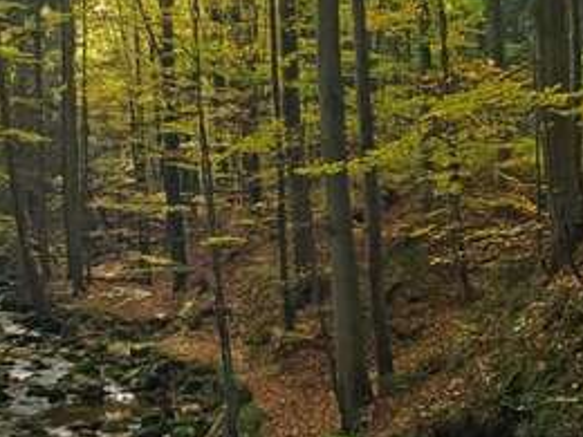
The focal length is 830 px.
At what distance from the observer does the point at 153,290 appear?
102 ft

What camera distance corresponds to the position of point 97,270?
38.3m

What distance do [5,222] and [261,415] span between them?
29.1 meters

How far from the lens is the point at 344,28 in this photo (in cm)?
2378

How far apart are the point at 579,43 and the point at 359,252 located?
753cm

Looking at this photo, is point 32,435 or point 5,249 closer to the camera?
point 32,435

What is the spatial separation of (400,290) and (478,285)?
210 centimetres

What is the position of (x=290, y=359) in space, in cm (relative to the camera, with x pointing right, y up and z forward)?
(-6, -313, 1829)

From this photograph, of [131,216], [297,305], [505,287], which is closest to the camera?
[505,287]

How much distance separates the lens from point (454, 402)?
37.4ft

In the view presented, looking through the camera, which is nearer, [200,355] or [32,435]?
[32,435]

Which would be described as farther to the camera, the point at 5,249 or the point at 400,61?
the point at 5,249

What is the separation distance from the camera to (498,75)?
14497mm

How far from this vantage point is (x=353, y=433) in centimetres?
1286

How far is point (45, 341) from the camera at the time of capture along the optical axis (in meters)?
27.1

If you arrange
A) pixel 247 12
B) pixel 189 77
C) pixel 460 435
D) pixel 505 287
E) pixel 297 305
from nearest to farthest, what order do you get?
pixel 460 435 → pixel 505 287 → pixel 189 77 → pixel 297 305 → pixel 247 12

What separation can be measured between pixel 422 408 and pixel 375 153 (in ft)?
12.4

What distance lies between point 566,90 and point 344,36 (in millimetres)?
12488

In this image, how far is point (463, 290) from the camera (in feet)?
54.5

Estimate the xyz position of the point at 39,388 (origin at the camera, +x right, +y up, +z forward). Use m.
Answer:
(-6.74, -4.56, 21.27)

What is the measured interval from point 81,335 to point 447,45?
1660 cm

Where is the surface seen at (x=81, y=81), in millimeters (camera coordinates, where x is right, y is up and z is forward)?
(-8930, 5802, 34629)

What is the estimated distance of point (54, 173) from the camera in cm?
4667
